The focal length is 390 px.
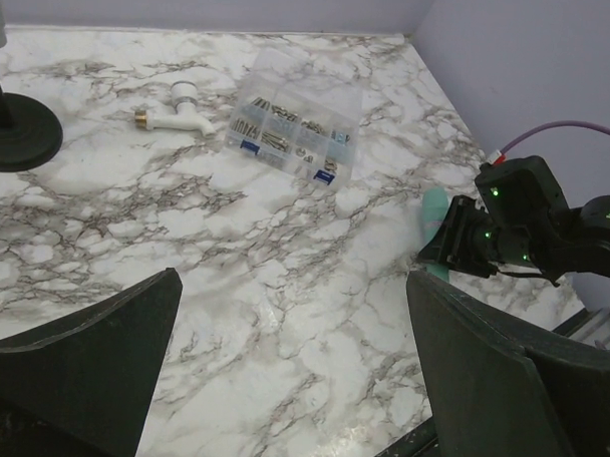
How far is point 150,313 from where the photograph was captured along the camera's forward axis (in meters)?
0.121

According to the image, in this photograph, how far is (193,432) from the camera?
409mm

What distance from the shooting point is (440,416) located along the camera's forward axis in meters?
0.112

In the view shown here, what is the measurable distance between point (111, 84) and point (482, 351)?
0.622m

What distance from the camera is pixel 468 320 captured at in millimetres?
94

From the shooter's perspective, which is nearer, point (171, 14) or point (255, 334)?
point (255, 334)

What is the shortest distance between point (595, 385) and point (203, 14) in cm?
75.7

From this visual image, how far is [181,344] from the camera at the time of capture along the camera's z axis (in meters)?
0.443

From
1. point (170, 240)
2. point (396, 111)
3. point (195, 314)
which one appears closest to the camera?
point (195, 314)

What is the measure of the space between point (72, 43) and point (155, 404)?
516 millimetres

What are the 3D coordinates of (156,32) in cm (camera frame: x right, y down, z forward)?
(-24.3, -32.0, 64.4)

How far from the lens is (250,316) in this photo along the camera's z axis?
488 millimetres

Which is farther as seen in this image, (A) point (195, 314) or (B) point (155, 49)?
(B) point (155, 49)

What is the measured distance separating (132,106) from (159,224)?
0.628 ft

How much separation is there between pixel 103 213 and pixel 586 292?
2.830ft

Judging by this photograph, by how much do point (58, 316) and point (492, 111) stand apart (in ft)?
2.826

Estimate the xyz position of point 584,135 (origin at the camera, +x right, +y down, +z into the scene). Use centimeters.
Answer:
(51.3, -17.0, 70.5)

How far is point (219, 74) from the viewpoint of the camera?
2.141 feet

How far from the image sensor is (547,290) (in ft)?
2.338

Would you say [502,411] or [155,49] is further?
[155,49]

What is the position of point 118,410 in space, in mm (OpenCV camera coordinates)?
(-48, 47, 101)

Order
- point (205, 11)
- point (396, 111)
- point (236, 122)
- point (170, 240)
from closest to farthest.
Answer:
1. point (170, 240)
2. point (236, 122)
3. point (205, 11)
4. point (396, 111)

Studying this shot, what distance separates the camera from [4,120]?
45.6 cm
